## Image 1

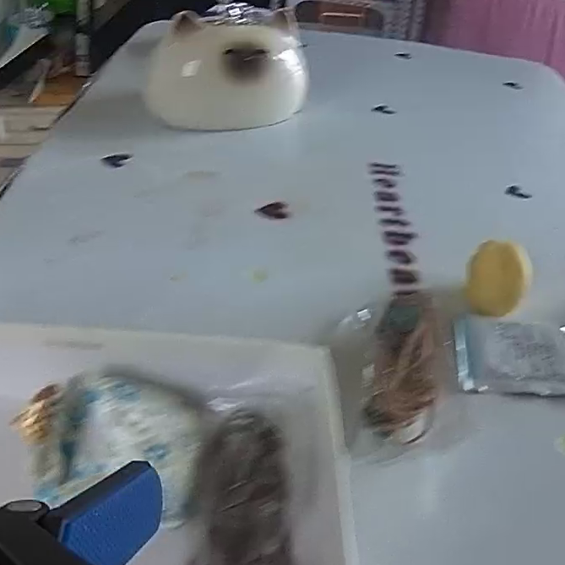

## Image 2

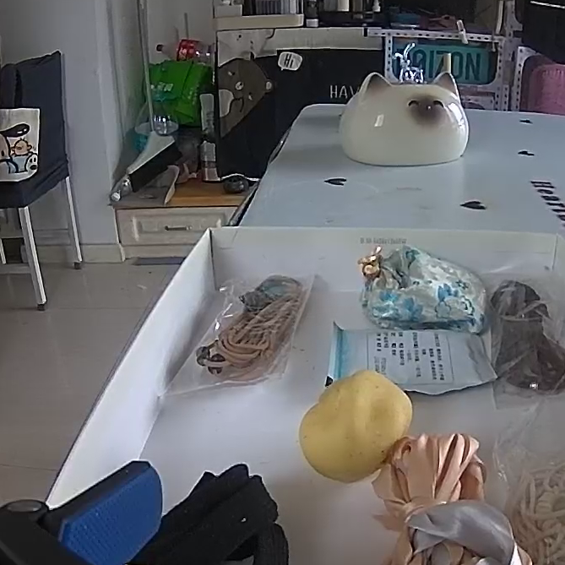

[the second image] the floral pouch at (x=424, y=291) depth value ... 407 millimetres.
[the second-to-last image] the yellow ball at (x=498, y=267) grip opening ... 46 millimetres.
